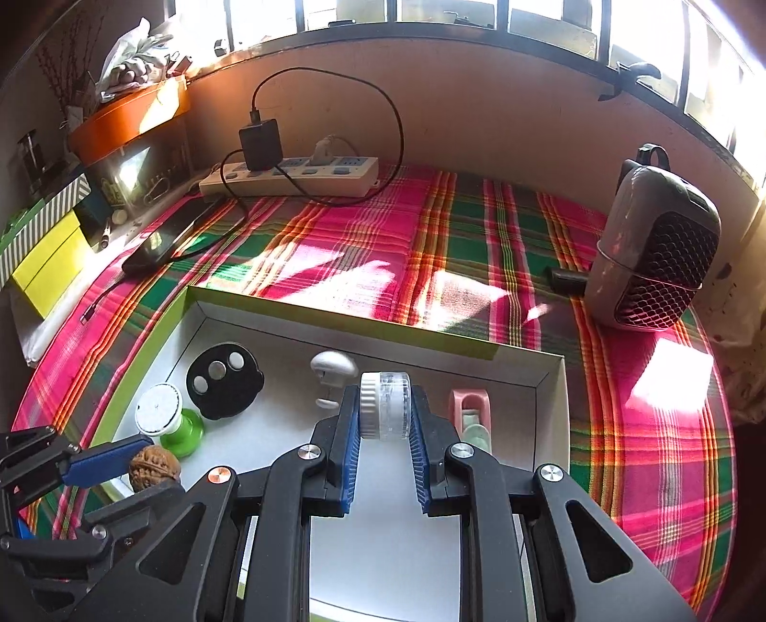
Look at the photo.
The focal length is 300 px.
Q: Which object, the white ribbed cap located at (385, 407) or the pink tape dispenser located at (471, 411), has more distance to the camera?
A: The pink tape dispenser.
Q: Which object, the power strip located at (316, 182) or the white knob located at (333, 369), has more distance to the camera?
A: The power strip.
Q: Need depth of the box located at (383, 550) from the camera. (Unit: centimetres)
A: 10.8 cm.
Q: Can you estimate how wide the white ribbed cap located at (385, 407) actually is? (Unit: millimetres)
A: 19 mm.
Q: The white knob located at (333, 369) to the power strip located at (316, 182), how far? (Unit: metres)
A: 0.247 m.
